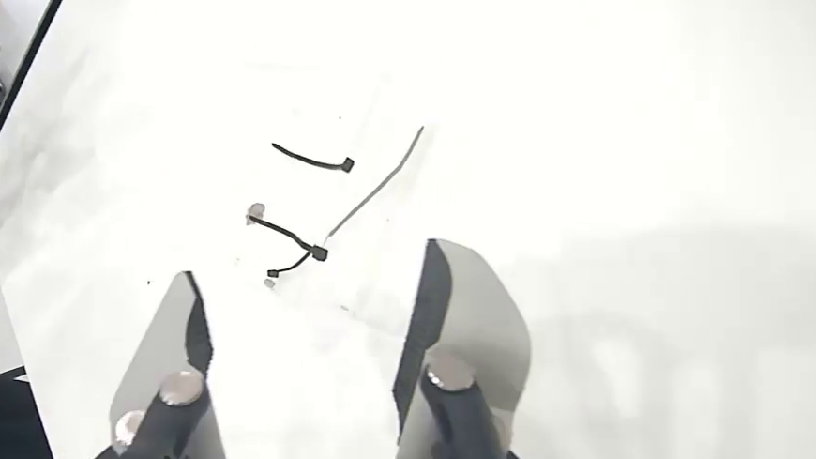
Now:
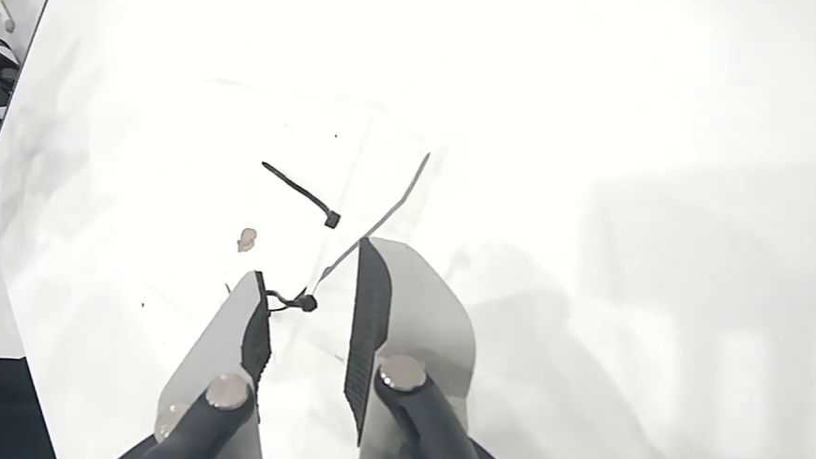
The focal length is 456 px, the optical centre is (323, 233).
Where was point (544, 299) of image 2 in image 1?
[522, 238]
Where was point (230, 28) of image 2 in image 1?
[242, 31]
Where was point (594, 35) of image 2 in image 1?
[558, 26]
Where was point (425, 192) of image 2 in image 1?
[420, 159]
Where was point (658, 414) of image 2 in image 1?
[620, 322]
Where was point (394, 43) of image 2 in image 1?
[392, 39]
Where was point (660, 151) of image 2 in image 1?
[612, 113]
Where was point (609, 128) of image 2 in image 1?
[571, 97]
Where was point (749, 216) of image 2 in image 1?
[683, 158]
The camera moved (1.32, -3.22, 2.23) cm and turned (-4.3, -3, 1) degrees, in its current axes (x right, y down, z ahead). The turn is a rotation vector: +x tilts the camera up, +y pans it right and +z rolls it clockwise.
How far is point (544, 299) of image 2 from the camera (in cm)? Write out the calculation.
Same point in image 1: (522, 238)
Lens distortion: small
With the camera's turn undone = (522, 238) rotated by (4.3, 3, -1) degrees = (551, 200)
Parallax in y = 200 − 299 = -99 px
Pixels from centre = 200 − 233 = -33 px
Depth = (focal length × move down − pixels from centre × move ahead) ÷ parallax = (456 × (-3.22) − (-33) × 2.23) ÷ (-99) = (-1468.32 − (-73.59)) ÷ (-99) = -1394.73 ÷ (-99) = 14.1 cm
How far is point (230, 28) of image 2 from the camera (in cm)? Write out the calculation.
Same point in image 1: (242, 31)
Lens distortion: small
With the camera's turn undone = (242, 31) rotated by (4.3, 3, -1) degrees = (260, -8)
Parallax in y = -8 − 28 = -36 px
Pixels from centre = -8 − 233 = -241 px
Depth = (focal length × move down − pixels from centre × move ahead) ÷ parallax = (456 × (-3.22) − (-241) × 2.23) ÷ (-36) = (-1468.32 − (-537.43)) ÷ (-36) = -930.89 ÷ (-36) = 25.9 cm
